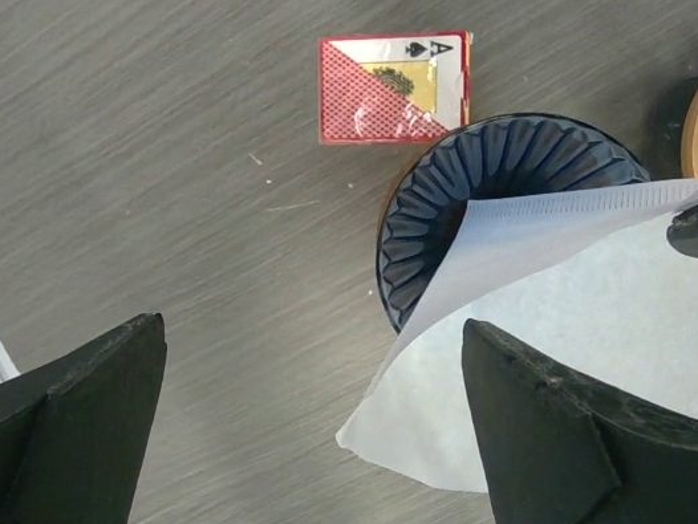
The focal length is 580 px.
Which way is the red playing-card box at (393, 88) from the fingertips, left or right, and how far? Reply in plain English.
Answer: Roughly 1.9 inches right for the red playing-card box at (393, 88).
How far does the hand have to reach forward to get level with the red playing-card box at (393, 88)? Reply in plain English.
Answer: 8.8 inches more.
